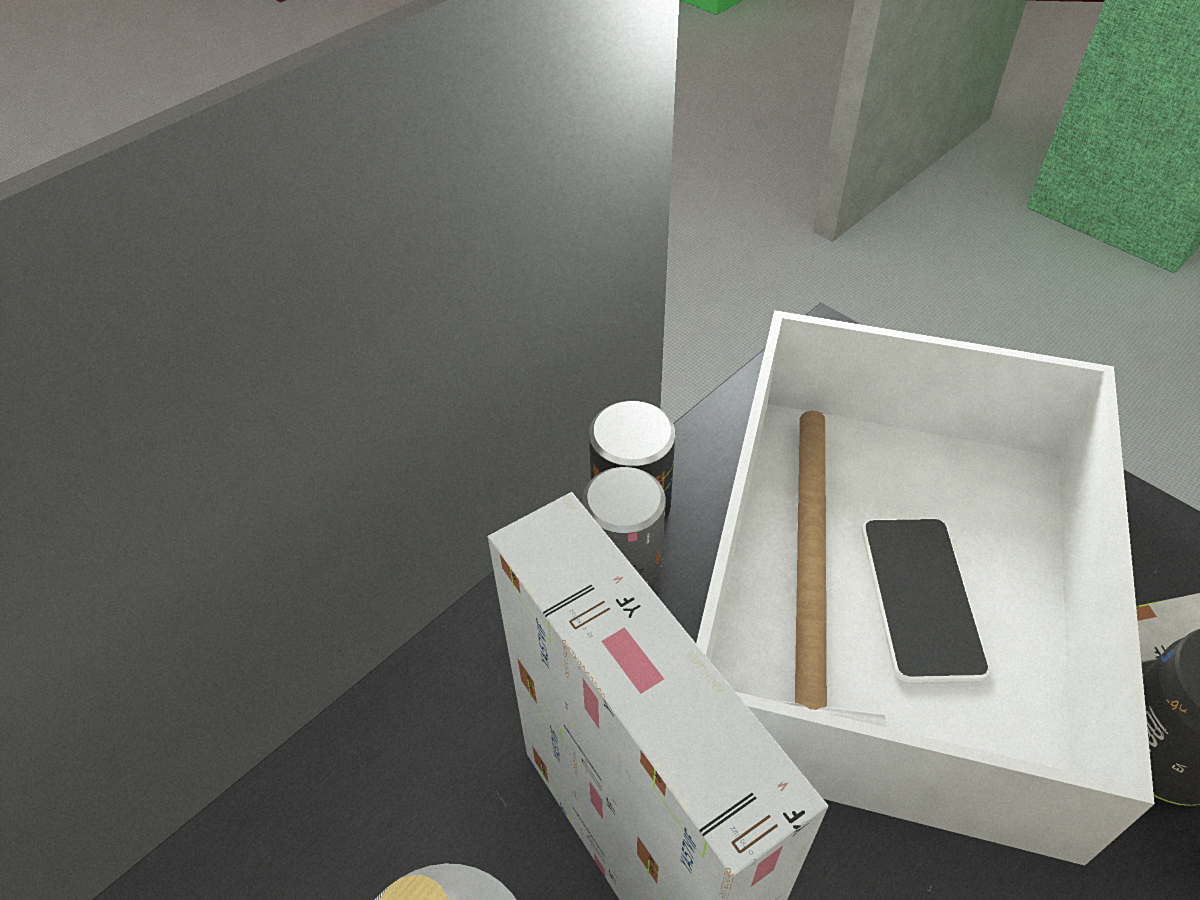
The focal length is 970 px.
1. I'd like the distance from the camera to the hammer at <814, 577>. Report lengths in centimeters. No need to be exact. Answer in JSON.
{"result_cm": 83}
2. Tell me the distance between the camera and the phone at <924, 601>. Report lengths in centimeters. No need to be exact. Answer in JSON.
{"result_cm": 83}
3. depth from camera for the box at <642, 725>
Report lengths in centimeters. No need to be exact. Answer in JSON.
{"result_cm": 46}
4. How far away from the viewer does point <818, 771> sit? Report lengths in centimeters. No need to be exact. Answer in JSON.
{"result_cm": 70}
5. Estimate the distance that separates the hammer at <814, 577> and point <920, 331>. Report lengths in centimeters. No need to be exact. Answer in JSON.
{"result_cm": 147}
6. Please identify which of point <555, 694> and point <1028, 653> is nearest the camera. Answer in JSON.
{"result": "point <555, 694>"}
